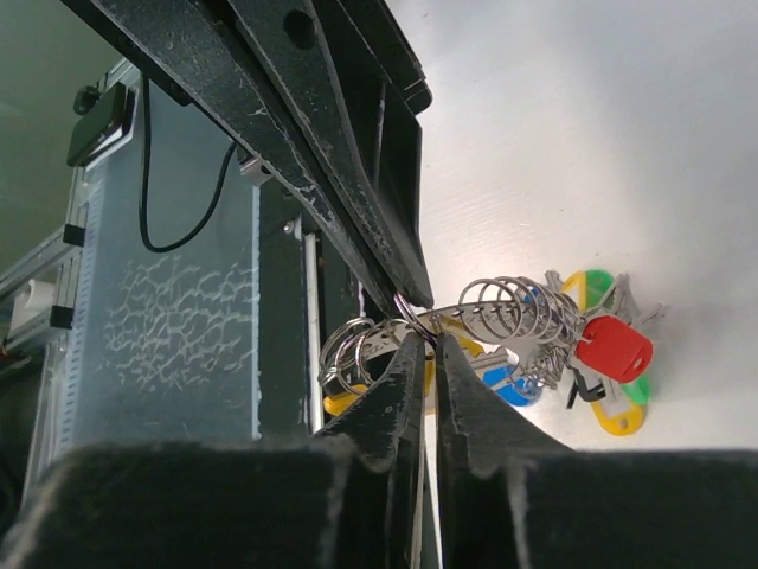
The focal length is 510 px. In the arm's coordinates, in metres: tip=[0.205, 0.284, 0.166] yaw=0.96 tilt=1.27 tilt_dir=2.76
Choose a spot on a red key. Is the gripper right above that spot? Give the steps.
Red key: pixel (615, 349)
Going straight down, the gripper lands at: (584, 383)
Offset right in the picture ≈ 0.030 m
Offset up in the picture ≈ 0.008 m
Picture right, in the arm's axes = (cos(yaw), sin(yaw)) = (cos(0.96), sin(0.96)) = (0.574, 0.819)
Picture up, in the arm's axes = (-sin(yaw), cos(yaw)) = (-0.819, 0.574)
Move = offset right · picture right + offset up · picture up = 0.030 · (0.574, 0.819) + 0.008 · (-0.819, 0.574) = (0.011, 0.029) m
Goal = tip + move = (0.205, 0.284) + (0.011, 0.029) = (0.216, 0.313) m
Length of the move = √(0.011² + 0.029²) = 0.031 m
Lined up (within 0.02 m)? 0.031 ≥ 0.02, so no
